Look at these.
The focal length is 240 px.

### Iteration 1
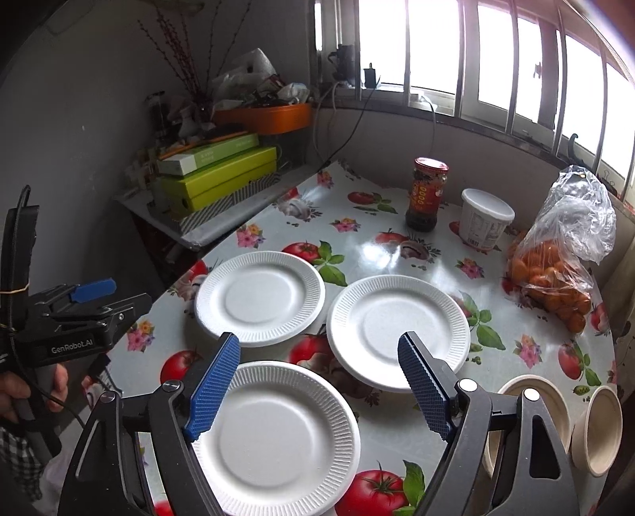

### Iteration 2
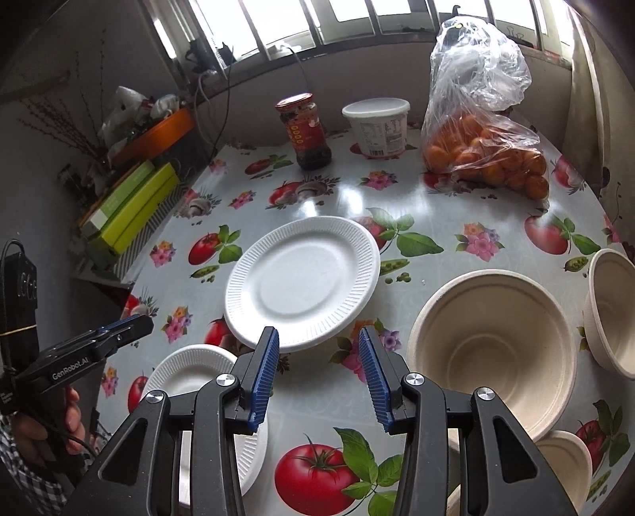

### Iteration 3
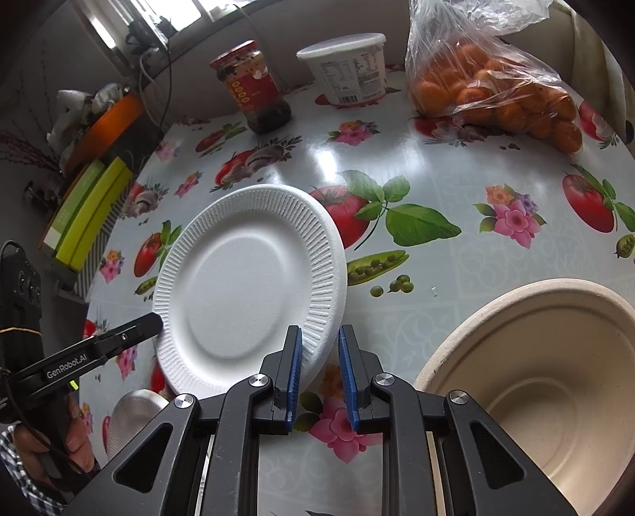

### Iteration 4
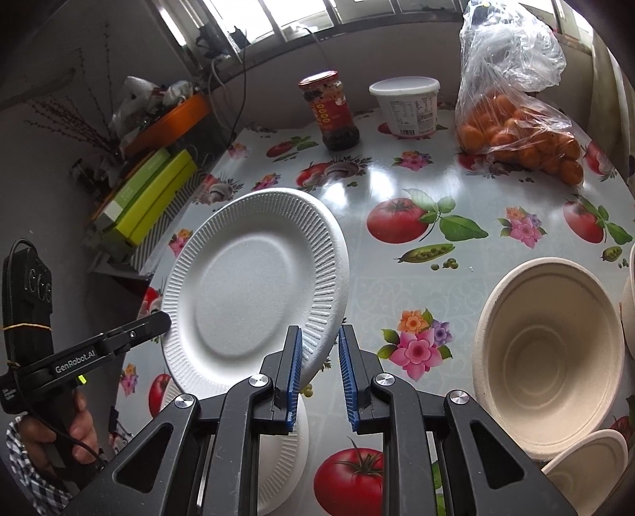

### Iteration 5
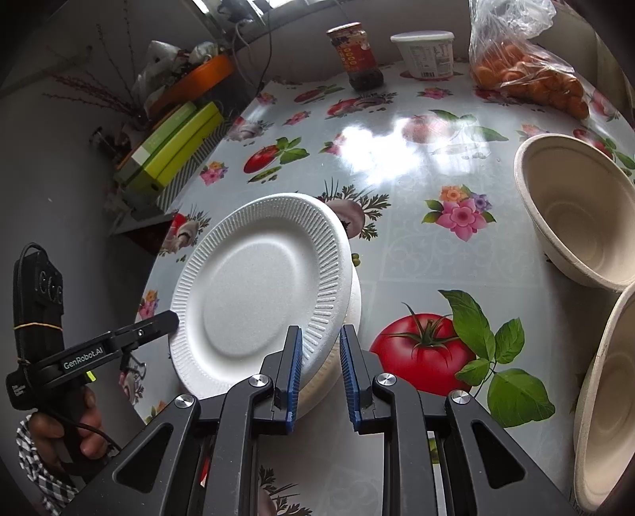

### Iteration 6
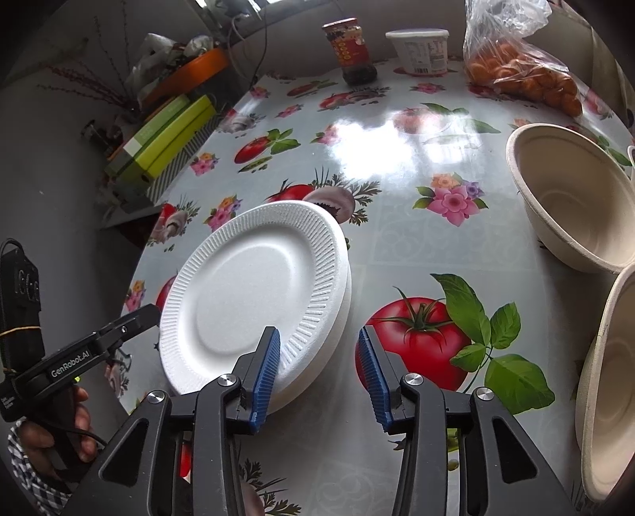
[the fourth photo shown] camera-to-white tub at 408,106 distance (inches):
11
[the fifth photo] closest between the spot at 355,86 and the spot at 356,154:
spot at 356,154
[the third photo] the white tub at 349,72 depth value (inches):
8
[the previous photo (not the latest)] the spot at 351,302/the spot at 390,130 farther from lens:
spot at 390,130
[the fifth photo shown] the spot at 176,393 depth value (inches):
8
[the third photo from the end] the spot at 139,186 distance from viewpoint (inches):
17
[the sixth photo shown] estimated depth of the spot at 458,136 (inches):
8
